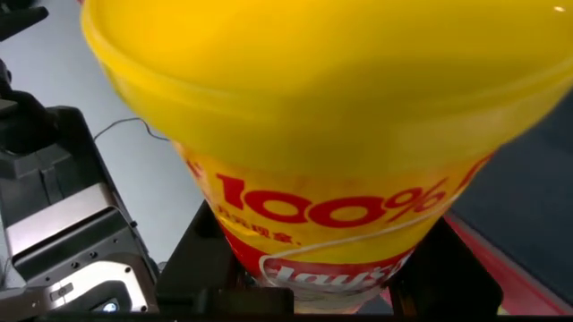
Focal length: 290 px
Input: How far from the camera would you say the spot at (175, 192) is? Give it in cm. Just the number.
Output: 130.1
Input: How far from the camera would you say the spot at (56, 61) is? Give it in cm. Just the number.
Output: 176.0
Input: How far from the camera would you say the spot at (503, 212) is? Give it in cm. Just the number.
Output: 24.6
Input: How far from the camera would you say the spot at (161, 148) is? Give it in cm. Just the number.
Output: 141.8
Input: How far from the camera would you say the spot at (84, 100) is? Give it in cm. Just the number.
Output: 159.4
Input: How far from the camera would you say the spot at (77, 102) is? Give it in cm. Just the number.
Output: 160.2
